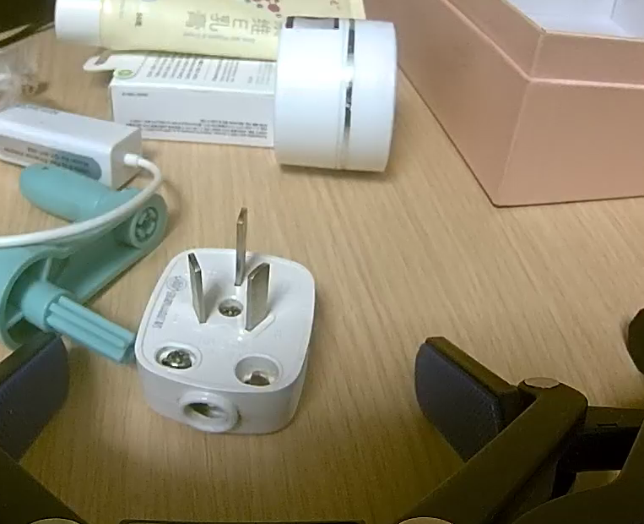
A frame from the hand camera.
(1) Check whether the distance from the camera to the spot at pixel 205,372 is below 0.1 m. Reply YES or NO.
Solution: NO
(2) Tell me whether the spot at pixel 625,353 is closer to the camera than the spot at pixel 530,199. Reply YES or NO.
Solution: YES
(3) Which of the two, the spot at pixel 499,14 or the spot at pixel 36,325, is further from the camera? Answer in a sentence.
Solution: When the spot at pixel 499,14 and the spot at pixel 36,325 are compared by camera distance, the farther is the spot at pixel 499,14.
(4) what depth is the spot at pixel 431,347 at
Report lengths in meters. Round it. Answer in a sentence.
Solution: The z-distance from the camera to the spot at pixel 431,347 is 0.14 m.
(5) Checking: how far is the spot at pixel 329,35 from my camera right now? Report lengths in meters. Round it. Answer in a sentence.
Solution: In this image, the depth of the spot at pixel 329,35 is roughly 0.19 m.
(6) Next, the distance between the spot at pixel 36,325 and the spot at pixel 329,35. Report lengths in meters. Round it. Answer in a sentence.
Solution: Going straight from the spot at pixel 36,325 to the spot at pixel 329,35 covers 0.13 m.
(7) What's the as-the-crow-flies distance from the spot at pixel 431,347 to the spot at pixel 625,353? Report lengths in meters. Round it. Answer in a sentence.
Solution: The spot at pixel 431,347 and the spot at pixel 625,353 are 0.08 m apart.
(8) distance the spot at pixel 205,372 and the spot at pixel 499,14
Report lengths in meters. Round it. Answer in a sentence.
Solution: As the crow flies, the spot at pixel 205,372 to the spot at pixel 499,14 is 0.15 m.
